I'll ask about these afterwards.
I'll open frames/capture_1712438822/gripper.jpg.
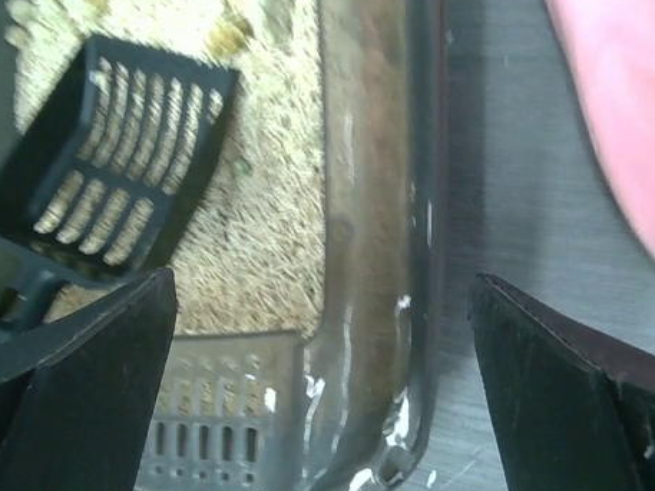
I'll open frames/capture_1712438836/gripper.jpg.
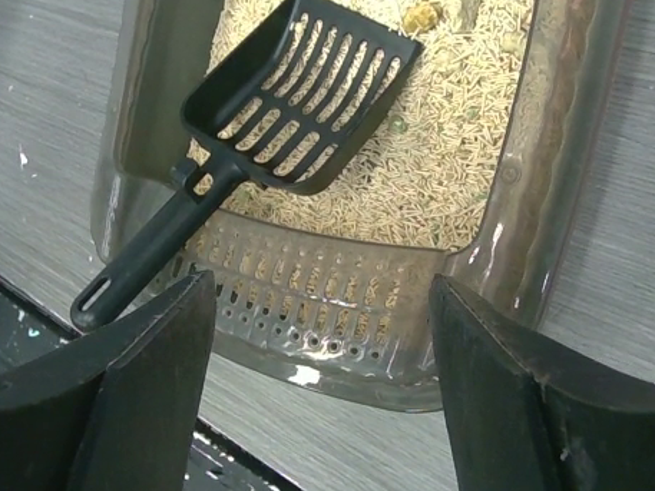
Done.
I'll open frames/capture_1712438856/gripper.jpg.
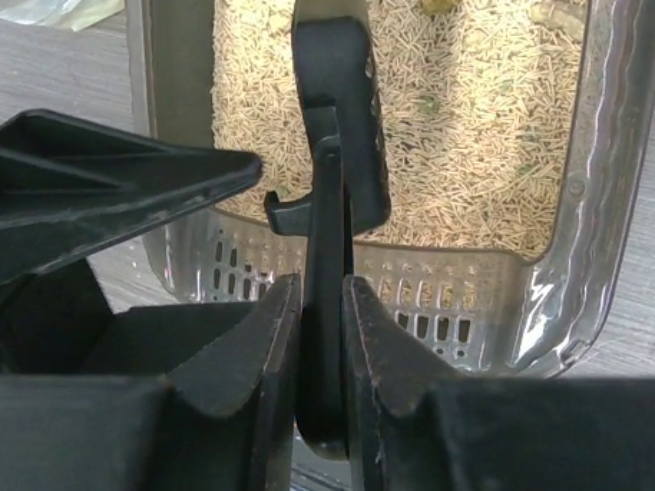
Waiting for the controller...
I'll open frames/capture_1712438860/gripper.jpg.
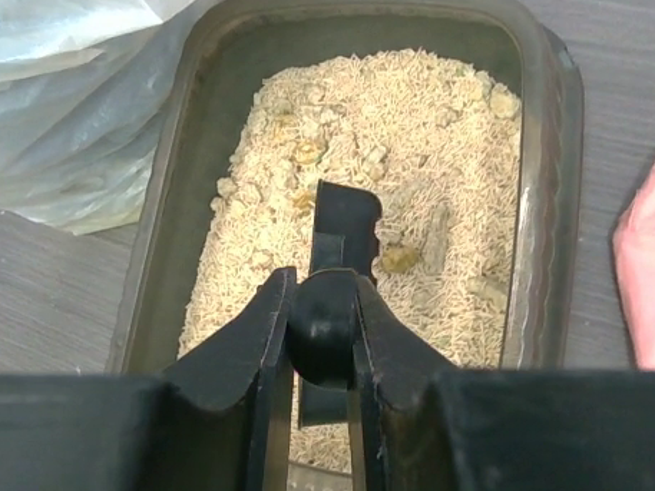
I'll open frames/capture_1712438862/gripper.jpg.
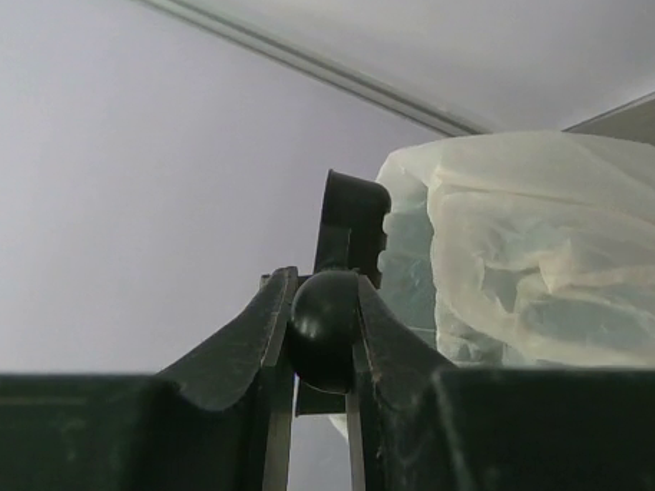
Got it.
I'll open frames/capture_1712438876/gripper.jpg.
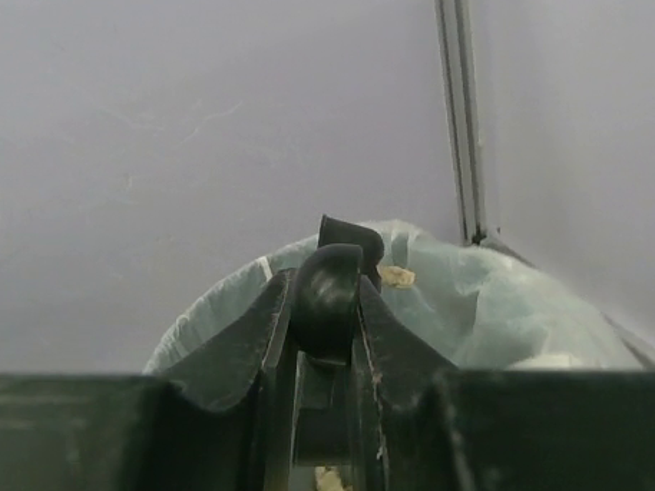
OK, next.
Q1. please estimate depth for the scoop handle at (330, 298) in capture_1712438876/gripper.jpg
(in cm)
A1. 11.4cm.

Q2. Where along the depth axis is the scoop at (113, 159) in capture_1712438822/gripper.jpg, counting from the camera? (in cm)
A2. 28.0cm.

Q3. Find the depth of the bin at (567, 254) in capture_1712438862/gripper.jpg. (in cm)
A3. 26.0cm.

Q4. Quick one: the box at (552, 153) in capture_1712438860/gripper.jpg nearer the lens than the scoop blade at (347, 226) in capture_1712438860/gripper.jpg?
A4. No.

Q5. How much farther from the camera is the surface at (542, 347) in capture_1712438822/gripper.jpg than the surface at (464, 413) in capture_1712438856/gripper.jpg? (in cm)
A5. 6.6cm.

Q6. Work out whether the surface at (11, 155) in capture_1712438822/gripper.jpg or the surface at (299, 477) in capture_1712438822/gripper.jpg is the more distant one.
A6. The surface at (11, 155) in capture_1712438822/gripper.jpg.

